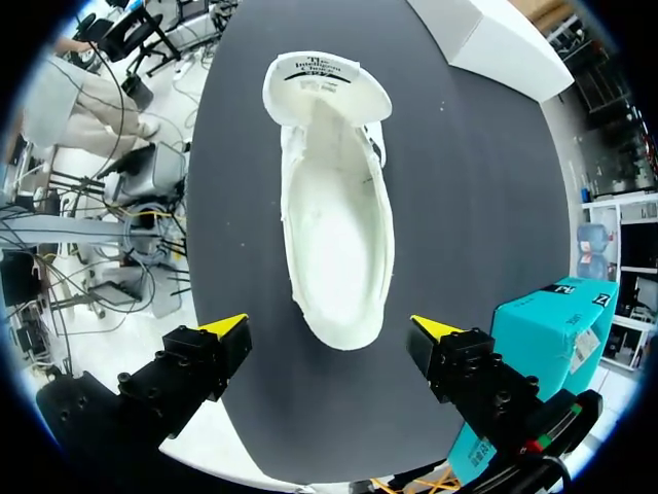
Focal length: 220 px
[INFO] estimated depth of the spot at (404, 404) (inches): 9.3
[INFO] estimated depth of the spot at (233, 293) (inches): 9.1
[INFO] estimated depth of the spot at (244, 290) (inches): 9.1
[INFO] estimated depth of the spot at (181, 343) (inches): 2.4
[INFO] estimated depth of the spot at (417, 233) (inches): 9.3
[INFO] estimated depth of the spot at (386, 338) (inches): 9.3
